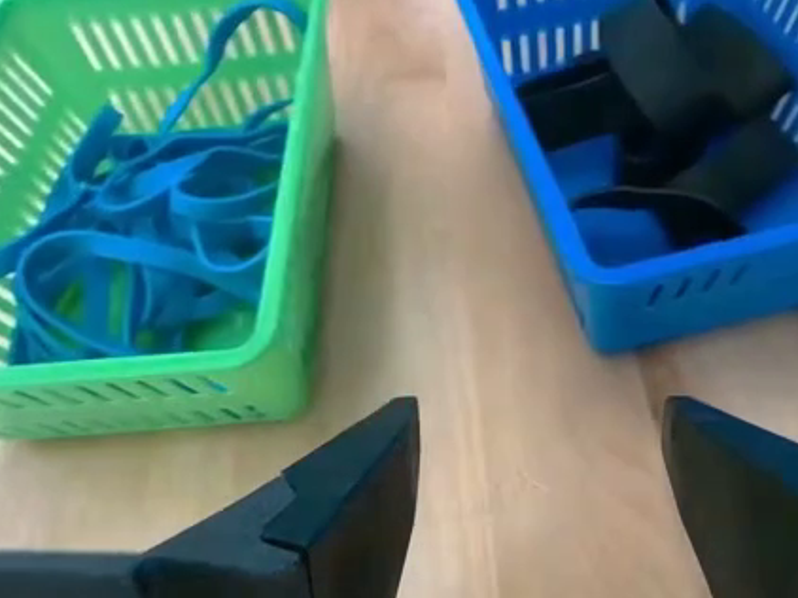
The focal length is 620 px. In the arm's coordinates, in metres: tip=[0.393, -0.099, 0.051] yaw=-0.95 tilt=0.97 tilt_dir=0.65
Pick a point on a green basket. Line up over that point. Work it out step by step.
Green basket: at (74, 48)
Where the gripper would land: (536, 531)
Error right in the image ≈ -0.152 m
Error up in the image ≈ 0.153 m
Image right, in the arm's axes = (cos(yaw), sin(yaw)) = (cos(-0.95), sin(-0.95)) = (0.582, -0.813)
Image up, in the arm's axes = (-sin(yaw), cos(yaw)) = (0.813, 0.582)
Move = error right × image right + error up × image up = -0.152 × (0.582, -0.813) + 0.153 × (0.813, 0.582) = (0.036, 0.213) m
Goal = tip + move = (0.393, -0.099) + (0.036, 0.213) = (0.429, 0.114) m
Length of the move = √(0.036² + 0.213²) = 0.216 m
Already lined up (within 0.02 m)? 0.216 ≥ 0.02, so no
